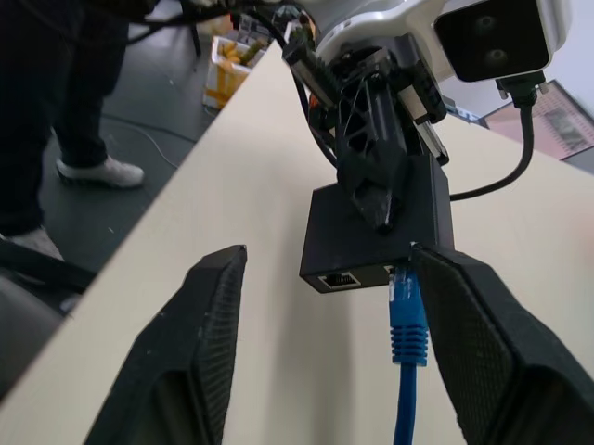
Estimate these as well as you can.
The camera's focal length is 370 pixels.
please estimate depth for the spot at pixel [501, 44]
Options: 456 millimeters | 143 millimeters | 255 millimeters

143 millimeters

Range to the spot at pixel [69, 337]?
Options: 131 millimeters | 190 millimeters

190 millimeters

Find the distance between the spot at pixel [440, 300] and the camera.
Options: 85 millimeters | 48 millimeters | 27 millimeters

85 millimeters

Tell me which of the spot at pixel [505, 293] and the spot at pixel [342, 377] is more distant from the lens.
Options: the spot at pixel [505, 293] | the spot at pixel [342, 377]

the spot at pixel [342, 377]

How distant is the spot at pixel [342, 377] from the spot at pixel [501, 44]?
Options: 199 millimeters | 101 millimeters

199 millimeters

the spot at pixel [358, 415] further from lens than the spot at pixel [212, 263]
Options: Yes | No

Yes

